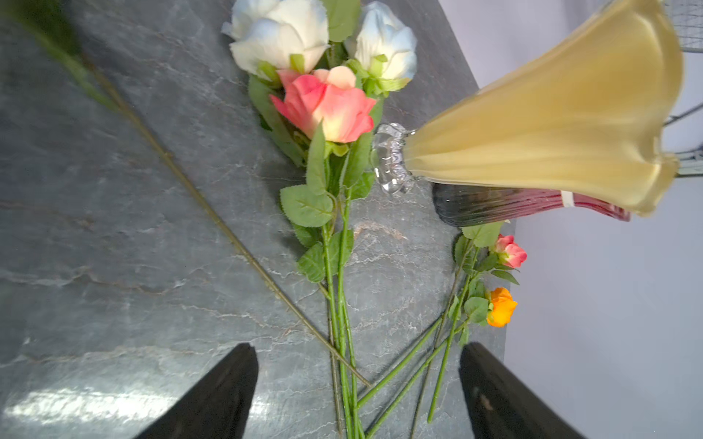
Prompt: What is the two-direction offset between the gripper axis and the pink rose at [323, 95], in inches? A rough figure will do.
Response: Move the gripper 1 inch left and 3 inches up.

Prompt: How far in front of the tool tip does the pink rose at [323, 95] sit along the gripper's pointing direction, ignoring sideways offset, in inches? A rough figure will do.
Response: I'd say 6 inches.

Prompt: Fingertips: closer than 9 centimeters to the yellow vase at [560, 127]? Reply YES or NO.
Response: NO

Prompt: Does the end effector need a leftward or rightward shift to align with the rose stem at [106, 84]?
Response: Left, I think.

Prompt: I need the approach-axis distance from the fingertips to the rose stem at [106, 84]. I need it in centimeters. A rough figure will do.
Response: Around 10 centimeters forward.

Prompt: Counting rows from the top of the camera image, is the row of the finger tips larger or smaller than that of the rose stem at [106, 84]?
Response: The row number is larger for the finger tips.

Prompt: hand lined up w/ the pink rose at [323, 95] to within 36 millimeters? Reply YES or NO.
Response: NO

